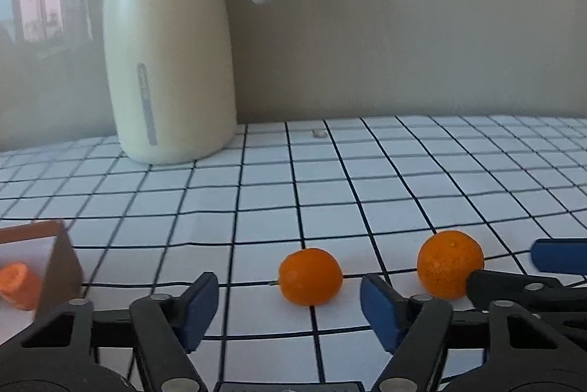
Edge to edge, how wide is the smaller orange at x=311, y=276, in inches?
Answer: 1.4 in
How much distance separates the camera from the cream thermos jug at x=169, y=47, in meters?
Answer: 0.307 m
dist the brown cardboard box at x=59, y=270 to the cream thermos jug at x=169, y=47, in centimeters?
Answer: 21.9 cm
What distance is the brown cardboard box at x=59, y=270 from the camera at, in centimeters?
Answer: 17.8 cm
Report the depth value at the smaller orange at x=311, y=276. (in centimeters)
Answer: 19.0 cm
